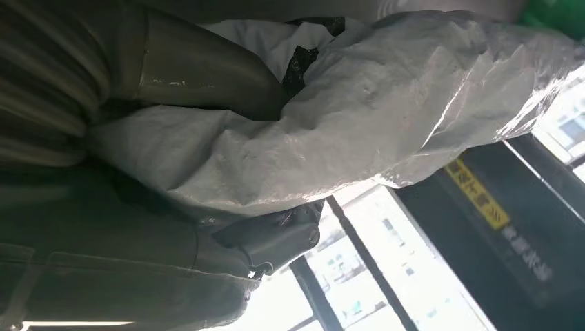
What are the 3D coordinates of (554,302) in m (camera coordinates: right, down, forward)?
(0.235, 0.119, 0.263)

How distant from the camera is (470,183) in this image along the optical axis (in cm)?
30.9

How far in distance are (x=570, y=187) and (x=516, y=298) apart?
12.0 centimetres

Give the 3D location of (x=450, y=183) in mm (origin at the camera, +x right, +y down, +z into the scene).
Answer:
(169, 15, 314)

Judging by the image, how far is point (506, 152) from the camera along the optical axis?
12.11 inches

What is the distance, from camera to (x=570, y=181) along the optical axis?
28.6 centimetres

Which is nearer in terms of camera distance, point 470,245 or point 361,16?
point 361,16

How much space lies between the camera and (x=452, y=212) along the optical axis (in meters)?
0.307

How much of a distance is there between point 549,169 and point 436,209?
0.114m

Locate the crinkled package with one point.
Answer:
(359,117)

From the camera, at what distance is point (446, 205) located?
0.310 meters

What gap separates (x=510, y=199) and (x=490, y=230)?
0.124 feet

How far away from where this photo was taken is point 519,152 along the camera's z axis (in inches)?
11.98

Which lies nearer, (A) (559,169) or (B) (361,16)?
(B) (361,16)

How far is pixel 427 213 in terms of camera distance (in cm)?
31.3

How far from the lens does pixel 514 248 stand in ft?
0.927

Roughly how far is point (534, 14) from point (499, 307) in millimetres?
328
